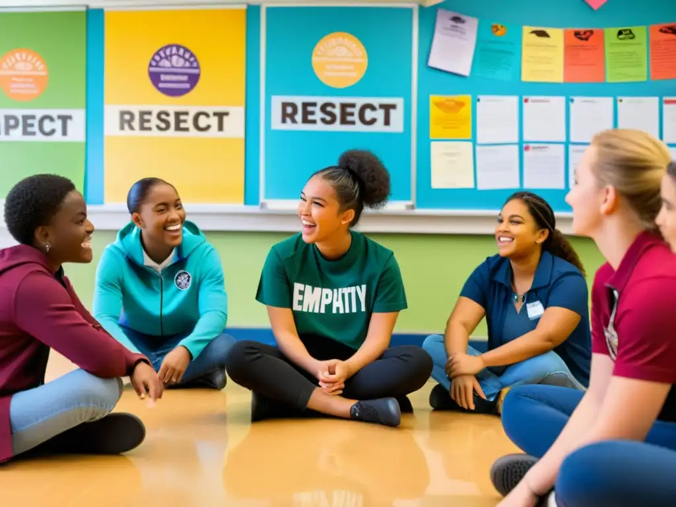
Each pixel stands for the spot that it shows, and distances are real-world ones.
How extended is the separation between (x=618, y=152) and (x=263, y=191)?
2.14 metres

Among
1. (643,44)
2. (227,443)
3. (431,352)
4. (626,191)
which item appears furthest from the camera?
(643,44)

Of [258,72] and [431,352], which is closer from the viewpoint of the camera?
[431,352]

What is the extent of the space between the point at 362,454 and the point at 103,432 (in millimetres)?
613

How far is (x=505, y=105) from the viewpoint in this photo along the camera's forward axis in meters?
3.00

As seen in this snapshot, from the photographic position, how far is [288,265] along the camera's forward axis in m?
2.12

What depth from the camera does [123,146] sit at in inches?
122

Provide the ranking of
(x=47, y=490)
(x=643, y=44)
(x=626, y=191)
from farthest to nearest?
(x=643, y=44)
(x=47, y=490)
(x=626, y=191)

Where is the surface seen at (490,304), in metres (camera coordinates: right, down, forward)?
(0.51, 0.17, 2.28)

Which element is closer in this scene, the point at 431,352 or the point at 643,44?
the point at 431,352

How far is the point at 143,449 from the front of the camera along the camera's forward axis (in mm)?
1655

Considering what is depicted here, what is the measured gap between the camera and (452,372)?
6.97ft

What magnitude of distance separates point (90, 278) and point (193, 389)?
3.30 ft

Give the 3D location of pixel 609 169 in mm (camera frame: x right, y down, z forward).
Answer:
(424, -131, 1061)

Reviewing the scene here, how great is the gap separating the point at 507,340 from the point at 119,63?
83.2 inches

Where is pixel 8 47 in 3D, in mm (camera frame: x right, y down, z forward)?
(-1525, -953, 3152)

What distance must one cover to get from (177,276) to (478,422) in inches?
45.7

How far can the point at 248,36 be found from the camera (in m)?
3.04

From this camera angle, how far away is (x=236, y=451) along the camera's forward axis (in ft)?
5.41

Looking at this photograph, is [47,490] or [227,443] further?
[227,443]

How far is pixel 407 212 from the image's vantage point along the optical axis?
118 inches

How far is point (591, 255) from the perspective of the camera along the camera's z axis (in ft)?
9.91

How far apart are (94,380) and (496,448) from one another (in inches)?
39.1
